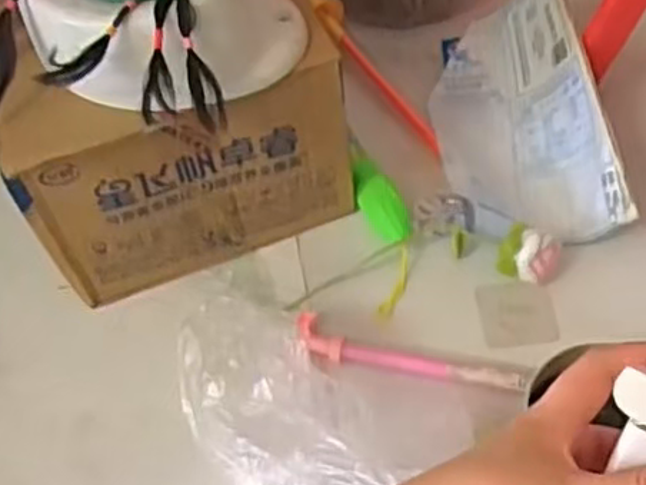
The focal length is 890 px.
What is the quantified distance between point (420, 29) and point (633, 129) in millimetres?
282

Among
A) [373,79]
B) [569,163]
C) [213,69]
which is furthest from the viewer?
[373,79]

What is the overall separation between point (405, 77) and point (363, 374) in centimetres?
38.1

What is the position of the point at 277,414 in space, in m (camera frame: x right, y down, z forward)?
(-0.035, 0.133, 0.686)

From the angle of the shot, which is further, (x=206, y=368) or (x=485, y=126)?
(x=485, y=126)

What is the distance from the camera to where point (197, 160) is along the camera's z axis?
79.3cm

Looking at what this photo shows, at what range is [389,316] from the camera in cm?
84.1

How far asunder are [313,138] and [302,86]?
61 mm

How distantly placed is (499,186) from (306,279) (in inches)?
8.98

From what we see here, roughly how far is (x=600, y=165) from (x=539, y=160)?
0.080 meters

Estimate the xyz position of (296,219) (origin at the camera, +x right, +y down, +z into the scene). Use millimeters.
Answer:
(-26, -23, 894)

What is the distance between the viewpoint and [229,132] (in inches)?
30.62

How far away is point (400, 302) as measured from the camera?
0.849 metres

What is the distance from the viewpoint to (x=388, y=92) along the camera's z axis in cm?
99.4

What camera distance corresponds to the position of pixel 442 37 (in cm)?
106.7

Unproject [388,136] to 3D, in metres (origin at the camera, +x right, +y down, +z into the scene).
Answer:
(0.069, -0.112, 0.954)

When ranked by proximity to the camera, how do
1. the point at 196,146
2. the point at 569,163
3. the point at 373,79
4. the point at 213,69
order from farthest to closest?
1. the point at 373,79
2. the point at 569,163
3. the point at 196,146
4. the point at 213,69

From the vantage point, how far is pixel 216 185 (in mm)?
825

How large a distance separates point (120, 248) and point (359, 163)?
257mm

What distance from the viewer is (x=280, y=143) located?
0.810m

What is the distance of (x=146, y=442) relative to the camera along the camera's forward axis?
2.607 feet

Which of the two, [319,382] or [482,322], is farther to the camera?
[482,322]

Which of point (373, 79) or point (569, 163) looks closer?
point (569, 163)
